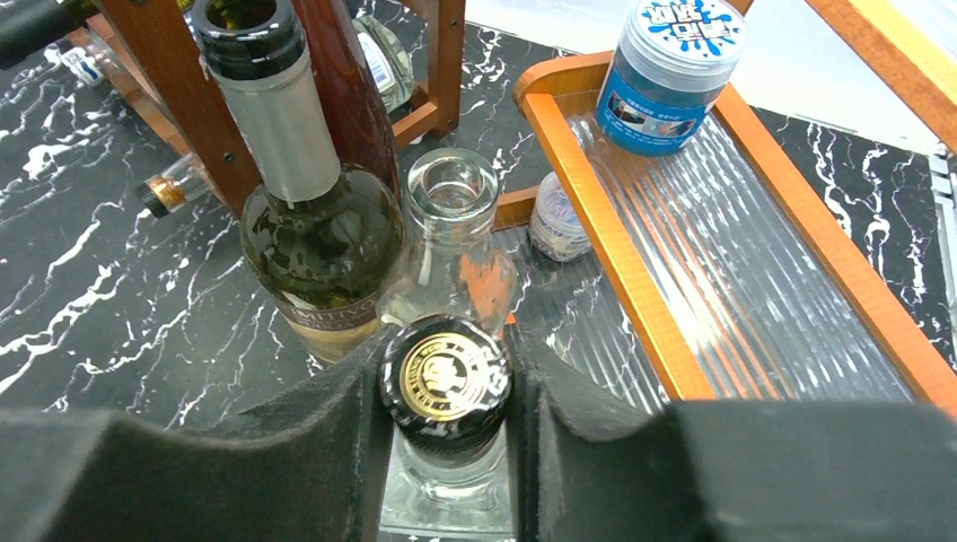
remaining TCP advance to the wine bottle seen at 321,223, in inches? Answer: 2.5 in
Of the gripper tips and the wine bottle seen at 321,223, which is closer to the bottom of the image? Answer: the gripper tips
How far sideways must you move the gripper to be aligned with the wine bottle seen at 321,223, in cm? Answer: 5.6 cm to the left
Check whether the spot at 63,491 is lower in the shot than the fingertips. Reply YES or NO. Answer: YES
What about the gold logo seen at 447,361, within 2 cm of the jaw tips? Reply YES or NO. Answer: NO
